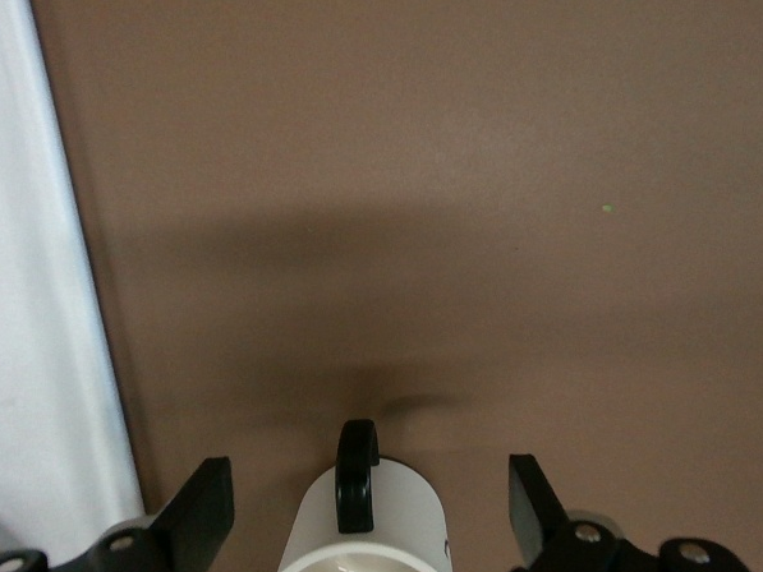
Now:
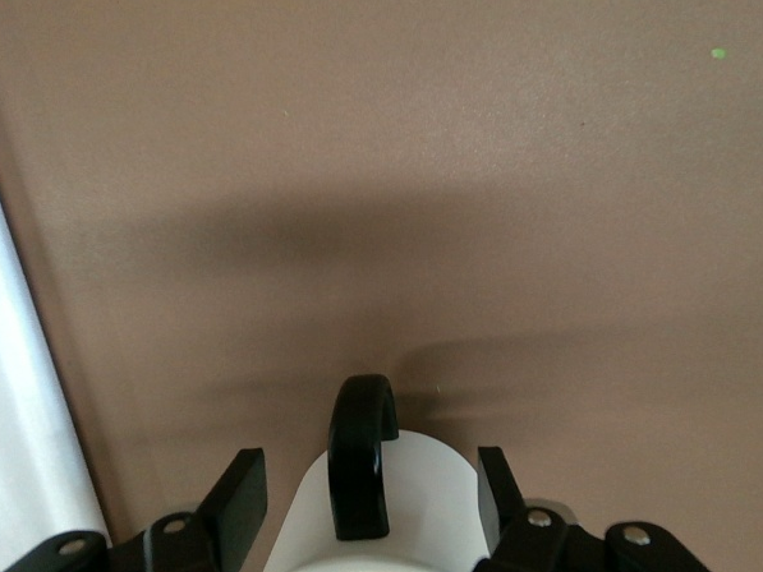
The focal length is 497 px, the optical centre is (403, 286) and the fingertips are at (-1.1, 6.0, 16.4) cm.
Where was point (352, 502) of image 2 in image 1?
[351, 506]
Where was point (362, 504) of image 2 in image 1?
[357, 508]
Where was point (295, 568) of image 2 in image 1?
[309, 550]
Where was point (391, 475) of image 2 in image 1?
[376, 488]
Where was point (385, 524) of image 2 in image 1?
[371, 522]
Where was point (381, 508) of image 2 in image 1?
[369, 511]
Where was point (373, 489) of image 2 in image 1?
[366, 498]
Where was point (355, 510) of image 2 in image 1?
[353, 512]
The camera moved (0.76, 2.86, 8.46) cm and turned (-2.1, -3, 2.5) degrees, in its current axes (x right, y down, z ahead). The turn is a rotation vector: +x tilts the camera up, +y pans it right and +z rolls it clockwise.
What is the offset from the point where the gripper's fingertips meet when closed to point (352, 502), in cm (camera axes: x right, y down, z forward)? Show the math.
Match in image 1: (351, 506)
Lens distortion: small
Without the rotation = (351, 506) rotated by (2.1, 3, -2.5) degrees = (387, 485)
Parallax in x = 387 - 352 = 35 px
Pixels from centre = 387 - 403 = -16 px
Depth = (focal length × move right - pixels from centre × move ahead) / parallax = (497 × 0.76 - (-16) × 8.46) / 35 = (377.72 - (-135.36)) / 35 = 513.08 / 35 = 14.7 cm
Right of the camera = (x - centre x) × depth / focal length = (352 - 403) × 14.7 / 497 = -1.5 cm
Down from the camera = (y - centre y) × depth / focal length = (502 - 286) × 14.7 / 497 = 6.4 cm
From the fingertips = (right, down, depth) - fingertips = (-1.5, 6.4, 14.7) - (-1.1, 6.0, 16.4) = (-0.4, 0.4, -1.7) cm
Between the fingers? yes
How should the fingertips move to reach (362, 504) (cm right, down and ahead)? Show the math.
Match in image 1: (357, 508)
Lens distortion: small
Without the rotation = (357, 508) rotated by (2.1, 3, -2.5) degrees = (393, 487)
Parallax in x = 393 - 362 = 31 px
Pixels from centre = 393 - 403 = -10 px
Depth = (focal length × move right - pixels from centre × move ahead) / parallax = (497 × 0.76 - (-10) × 8.46) / 31 = (377.72 - (-84.6)) / 31 = 462.32 / 31 = 14.9 cm
Right of the camera = (x - centre x) × depth / focal length = (362 - 403) × 14.9 / 497 = -1.2 cm
Down from the camera = (y - centre y) × depth / focal length = (504 - 286) × 14.9 / 497 = 6.5 cm
From the fingertips = (right, down, depth) - fingertips = (-1.2, 6.5, 14.9) - (-1.1, 6.0, 16.4) = (-0.1, 0.5, -1.5) cm
Between the fingers? yes
